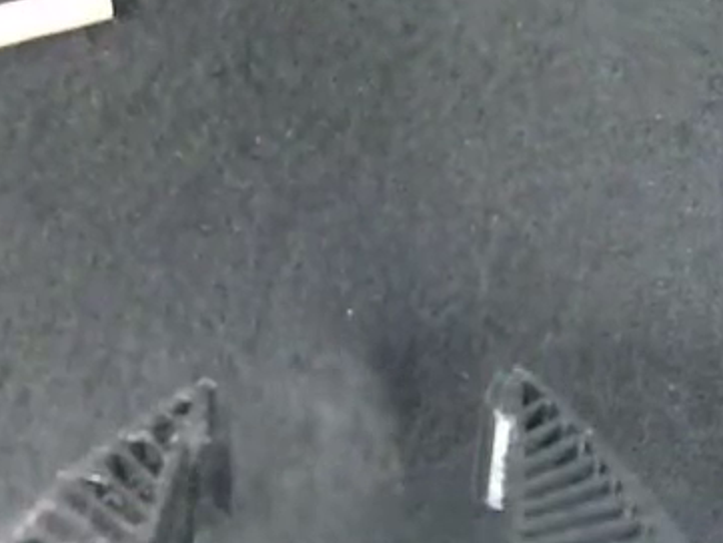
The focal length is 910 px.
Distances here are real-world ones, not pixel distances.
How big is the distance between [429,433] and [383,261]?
3.1cm

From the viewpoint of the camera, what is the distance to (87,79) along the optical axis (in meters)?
0.168

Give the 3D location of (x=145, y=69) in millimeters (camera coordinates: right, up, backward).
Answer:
(-40, 38, -168)

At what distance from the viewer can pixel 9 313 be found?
16.2cm

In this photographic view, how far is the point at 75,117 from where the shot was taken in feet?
0.547

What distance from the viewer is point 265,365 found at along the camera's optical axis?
16.1 centimetres

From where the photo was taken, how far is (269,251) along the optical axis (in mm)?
164

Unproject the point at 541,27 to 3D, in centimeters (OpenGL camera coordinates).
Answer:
(3.3, 4.4, -16.9)

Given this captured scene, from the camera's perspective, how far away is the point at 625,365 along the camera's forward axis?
0.528 ft

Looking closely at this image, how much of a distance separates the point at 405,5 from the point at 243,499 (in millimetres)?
94

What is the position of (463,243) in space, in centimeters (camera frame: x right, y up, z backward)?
(1.8, 0.5, -16.4)

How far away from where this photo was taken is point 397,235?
164mm

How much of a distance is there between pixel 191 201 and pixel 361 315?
38mm

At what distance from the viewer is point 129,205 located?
0.540ft

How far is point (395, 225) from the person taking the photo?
0.164 m

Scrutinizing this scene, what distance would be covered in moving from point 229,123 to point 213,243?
0.023m

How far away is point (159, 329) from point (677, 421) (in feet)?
0.301
